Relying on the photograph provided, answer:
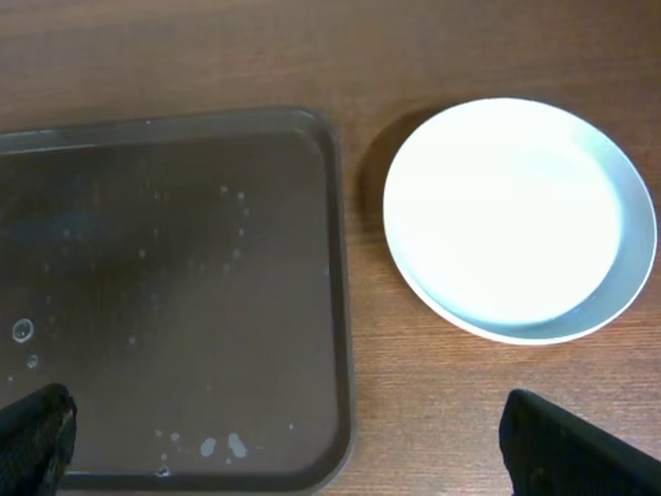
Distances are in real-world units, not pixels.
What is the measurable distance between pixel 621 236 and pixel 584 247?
0.086 ft

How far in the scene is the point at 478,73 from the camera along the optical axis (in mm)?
413

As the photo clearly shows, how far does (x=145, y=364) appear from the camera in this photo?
0.324 metres

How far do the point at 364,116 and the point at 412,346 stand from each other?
0.203 m

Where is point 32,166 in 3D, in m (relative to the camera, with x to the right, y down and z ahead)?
(-0.276, -0.076, 0.385)

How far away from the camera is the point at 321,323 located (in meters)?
0.334

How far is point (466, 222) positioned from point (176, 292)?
233 millimetres

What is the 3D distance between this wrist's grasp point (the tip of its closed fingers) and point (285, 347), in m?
0.237

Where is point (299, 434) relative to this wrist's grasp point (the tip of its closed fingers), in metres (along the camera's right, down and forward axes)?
(-0.012, 0.094, 0.212)

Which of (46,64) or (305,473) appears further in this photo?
(46,64)

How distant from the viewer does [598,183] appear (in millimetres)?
364

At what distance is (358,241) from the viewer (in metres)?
0.359

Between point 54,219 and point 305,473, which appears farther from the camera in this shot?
point 54,219

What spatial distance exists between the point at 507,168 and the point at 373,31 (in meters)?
0.186

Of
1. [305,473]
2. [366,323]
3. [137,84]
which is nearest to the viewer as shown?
[305,473]

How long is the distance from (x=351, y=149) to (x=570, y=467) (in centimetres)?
33.5

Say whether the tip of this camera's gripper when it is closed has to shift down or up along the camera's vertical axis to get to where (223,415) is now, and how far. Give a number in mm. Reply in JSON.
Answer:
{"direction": "down", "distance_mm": 84}

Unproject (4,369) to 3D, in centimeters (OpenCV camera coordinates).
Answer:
(-25.5, 9.6, 32.3)

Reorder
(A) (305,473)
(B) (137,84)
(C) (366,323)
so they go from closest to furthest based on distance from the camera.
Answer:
(A) (305,473)
(C) (366,323)
(B) (137,84)

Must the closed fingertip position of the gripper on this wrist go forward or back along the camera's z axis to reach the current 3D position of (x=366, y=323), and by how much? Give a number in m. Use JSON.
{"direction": "forward", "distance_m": 0.242}

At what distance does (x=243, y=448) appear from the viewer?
30.4 cm

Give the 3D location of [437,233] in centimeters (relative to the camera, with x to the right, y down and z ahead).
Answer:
(8.2, -1.1, 35.7)

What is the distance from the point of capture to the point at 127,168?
382 millimetres

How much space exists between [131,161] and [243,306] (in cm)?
17.1

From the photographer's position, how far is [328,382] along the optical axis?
31.9 cm

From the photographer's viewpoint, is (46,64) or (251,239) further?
(46,64)

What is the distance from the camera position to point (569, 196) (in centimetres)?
36.7
